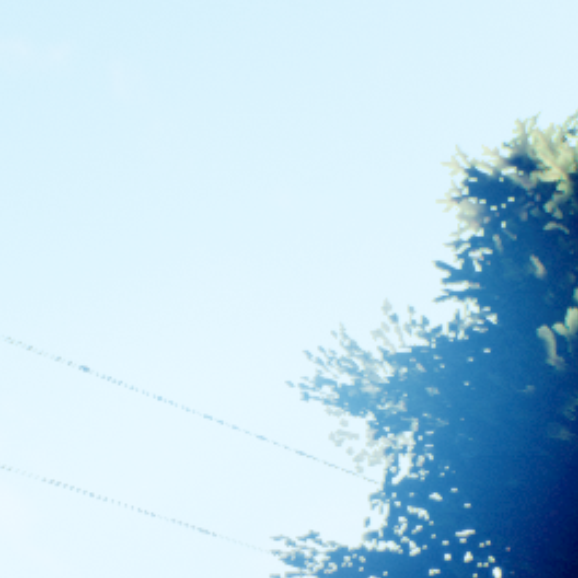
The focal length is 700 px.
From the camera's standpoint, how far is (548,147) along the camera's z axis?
6938 millimetres

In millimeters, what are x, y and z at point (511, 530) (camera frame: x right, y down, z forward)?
(1392, 1580, 4560)

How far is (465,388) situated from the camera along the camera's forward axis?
6.13 meters

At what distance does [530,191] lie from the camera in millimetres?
6303

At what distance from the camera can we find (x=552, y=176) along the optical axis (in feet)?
18.0

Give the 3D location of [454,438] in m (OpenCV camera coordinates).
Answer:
(2.30, 2.25, 10.37)

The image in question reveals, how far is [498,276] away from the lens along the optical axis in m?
5.54

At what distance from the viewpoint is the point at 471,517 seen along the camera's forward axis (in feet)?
16.3

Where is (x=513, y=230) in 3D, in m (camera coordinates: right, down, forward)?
(1.61, -0.34, 5.84)

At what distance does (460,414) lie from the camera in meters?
4.51

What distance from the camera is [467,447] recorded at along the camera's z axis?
453 cm

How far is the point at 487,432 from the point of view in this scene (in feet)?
14.8
